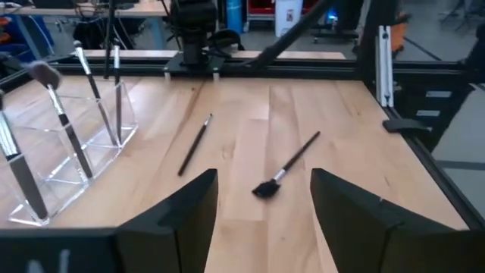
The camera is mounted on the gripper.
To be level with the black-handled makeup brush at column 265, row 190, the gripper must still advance 0.142 metres.
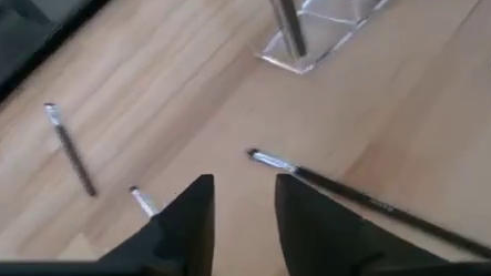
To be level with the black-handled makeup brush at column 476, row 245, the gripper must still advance 0.040 metres.
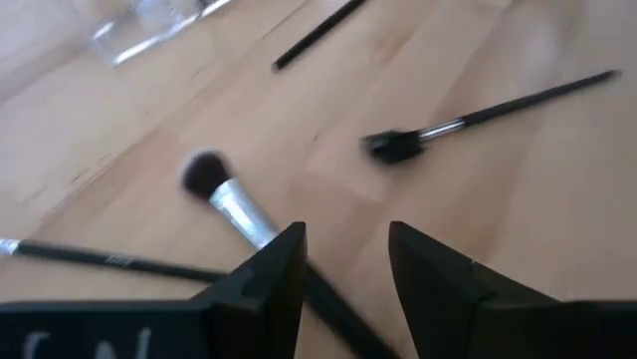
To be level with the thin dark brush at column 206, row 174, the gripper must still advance 0.058 metres.
